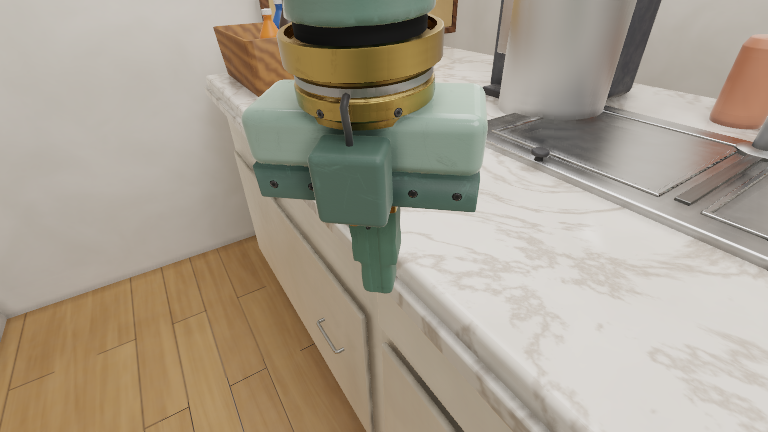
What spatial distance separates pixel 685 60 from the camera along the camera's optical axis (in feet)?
7.161

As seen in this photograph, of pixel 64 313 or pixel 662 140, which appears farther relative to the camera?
pixel 64 313

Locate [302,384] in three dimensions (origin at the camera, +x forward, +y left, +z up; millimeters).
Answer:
(1371, 303, -627)

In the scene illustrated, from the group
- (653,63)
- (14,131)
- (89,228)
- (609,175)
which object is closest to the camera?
(609,175)

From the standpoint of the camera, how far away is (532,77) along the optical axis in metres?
0.931

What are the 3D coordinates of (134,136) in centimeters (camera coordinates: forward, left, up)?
(161.6, 109.4, 34.9)

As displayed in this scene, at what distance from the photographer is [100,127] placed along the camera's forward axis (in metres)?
1.536

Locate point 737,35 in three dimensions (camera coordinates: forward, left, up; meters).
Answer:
(1.965, -1.884, 0.962)

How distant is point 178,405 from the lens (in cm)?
131.5

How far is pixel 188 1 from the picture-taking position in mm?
1504

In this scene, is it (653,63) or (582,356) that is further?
(653,63)

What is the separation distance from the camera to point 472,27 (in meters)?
2.336

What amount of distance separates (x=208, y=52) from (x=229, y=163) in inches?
20.72

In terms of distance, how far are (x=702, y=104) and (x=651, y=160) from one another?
55.9 cm

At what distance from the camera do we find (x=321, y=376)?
1.397 m

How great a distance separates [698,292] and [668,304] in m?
0.053

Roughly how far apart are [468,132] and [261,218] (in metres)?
1.544

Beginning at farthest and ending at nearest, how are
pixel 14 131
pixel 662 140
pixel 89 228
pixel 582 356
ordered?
pixel 89 228 > pixel 14 131 > pixel 662 140 > pixel 582 356

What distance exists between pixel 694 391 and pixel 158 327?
1.824m

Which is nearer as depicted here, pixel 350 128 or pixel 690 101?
pixel 350 128

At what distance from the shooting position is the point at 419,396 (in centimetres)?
68.5

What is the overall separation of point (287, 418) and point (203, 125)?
1.330m

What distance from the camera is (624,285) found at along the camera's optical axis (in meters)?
0.473
